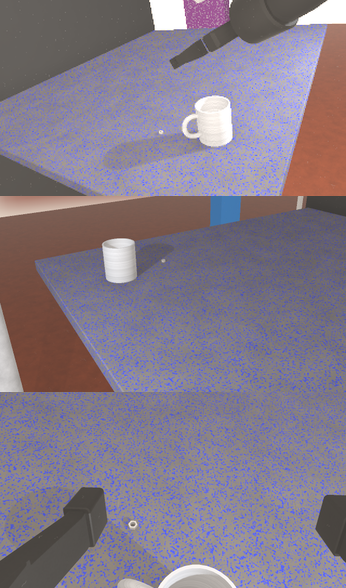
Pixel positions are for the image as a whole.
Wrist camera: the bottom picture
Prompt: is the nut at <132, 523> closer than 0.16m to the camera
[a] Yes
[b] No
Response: b

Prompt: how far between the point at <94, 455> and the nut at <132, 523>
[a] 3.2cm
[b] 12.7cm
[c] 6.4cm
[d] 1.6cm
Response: b

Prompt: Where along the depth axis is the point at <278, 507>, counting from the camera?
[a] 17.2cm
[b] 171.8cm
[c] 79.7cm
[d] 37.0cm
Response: d

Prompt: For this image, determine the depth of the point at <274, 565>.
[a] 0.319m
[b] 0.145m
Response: a

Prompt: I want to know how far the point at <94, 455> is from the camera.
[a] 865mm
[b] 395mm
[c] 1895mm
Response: b

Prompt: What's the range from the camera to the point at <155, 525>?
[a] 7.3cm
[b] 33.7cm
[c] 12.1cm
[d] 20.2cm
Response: b

